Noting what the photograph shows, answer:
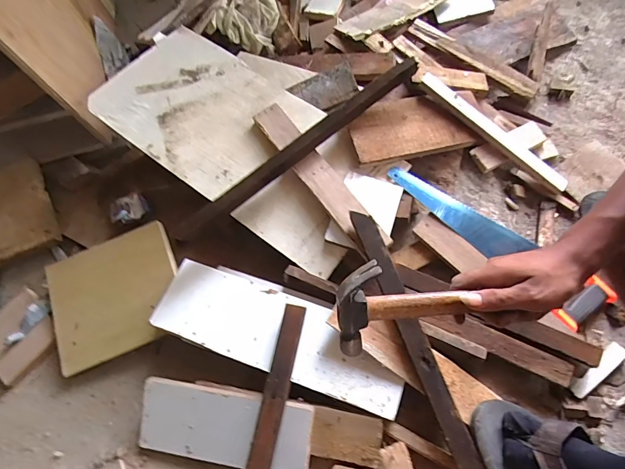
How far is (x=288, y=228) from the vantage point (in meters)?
0.659

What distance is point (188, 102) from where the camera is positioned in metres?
0.752

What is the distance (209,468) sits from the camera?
59.5 cm

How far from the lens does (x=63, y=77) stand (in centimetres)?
76.9

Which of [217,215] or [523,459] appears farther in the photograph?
[217,215]

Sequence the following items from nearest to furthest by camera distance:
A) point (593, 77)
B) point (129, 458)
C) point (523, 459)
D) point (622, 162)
point (523, 459) < point (129, 458) < point (622, 162) < point (593, 77)

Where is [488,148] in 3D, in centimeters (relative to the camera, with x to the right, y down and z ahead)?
(34.4, -16.7, 71.2)

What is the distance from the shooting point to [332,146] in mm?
671

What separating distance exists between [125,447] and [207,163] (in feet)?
1.566

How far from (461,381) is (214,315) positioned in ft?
1.292

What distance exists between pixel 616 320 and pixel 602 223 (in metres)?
0.396

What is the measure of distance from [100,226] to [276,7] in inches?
23.96

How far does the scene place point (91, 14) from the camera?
3.041ft

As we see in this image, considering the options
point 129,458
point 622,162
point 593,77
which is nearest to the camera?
point 129,458

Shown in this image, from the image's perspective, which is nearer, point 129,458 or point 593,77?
point 129,458

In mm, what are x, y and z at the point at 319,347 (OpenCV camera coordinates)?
(13, 172, 586)

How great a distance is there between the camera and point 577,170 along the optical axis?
717 mm

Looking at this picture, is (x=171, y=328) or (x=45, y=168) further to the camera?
(x=45, y=168)

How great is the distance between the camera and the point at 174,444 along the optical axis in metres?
0.602

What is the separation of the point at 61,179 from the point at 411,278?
0.735 m

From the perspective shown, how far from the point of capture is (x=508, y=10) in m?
0.894

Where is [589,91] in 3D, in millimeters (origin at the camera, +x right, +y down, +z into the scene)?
(617, -318, 791)

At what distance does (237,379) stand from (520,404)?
43.6 centimetres
